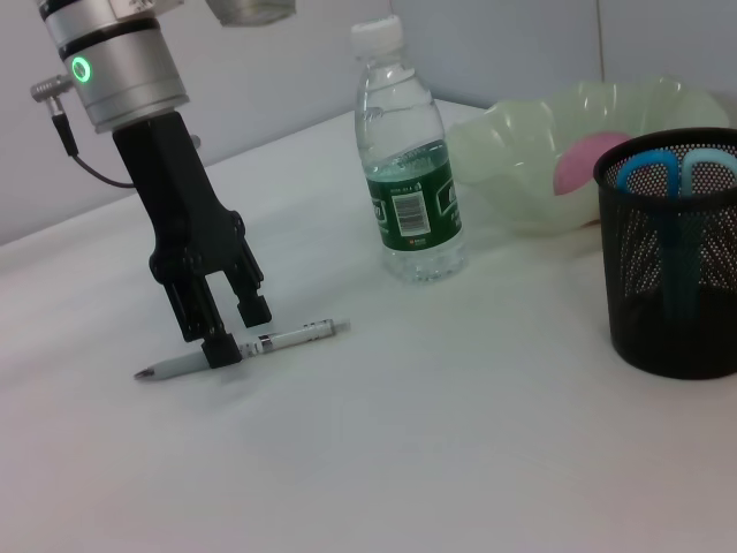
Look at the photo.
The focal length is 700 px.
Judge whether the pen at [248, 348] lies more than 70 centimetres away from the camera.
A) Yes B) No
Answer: B) No
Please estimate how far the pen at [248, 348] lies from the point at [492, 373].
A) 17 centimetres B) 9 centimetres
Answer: A) 17 centimetres
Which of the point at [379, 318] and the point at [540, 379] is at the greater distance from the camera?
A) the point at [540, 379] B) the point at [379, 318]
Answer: B) the point at [379, 318]
